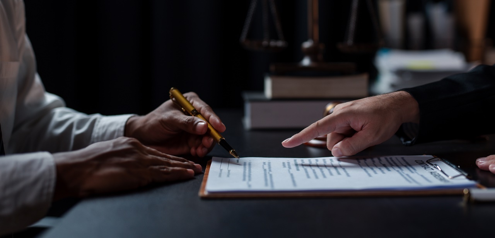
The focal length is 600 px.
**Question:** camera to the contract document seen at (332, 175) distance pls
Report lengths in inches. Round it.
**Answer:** 26

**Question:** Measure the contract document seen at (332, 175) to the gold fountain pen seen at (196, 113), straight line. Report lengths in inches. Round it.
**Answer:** 9

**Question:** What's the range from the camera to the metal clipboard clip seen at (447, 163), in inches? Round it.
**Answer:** 27

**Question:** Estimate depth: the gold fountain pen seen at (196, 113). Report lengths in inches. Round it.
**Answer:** 32

